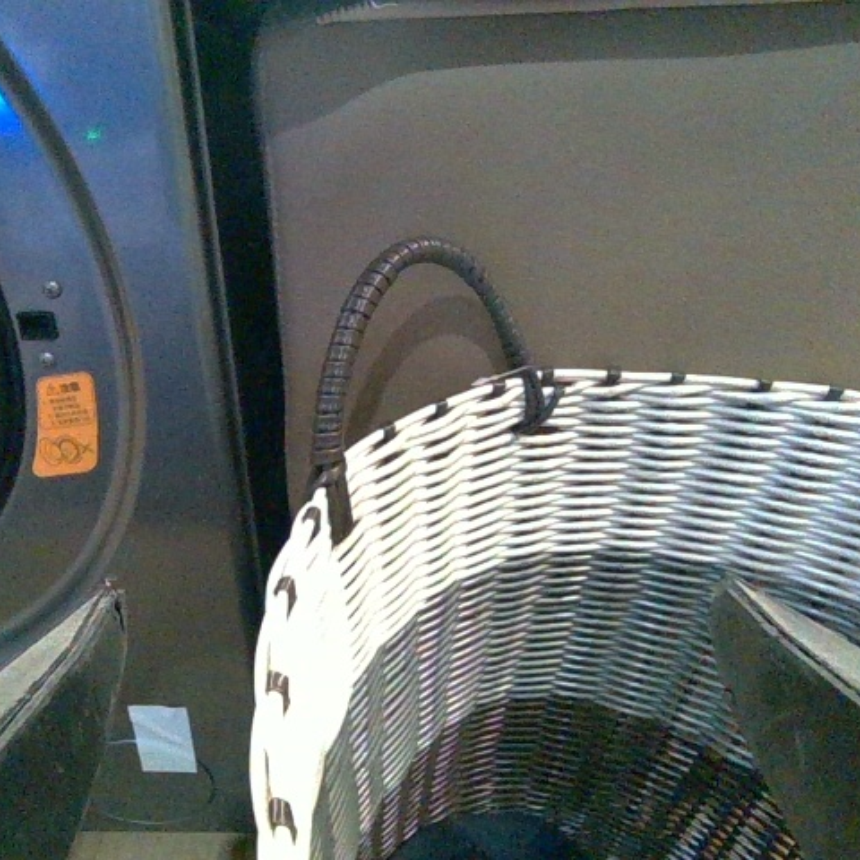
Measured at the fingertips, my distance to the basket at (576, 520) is 33.5cm.
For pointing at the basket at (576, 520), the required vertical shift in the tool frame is down.
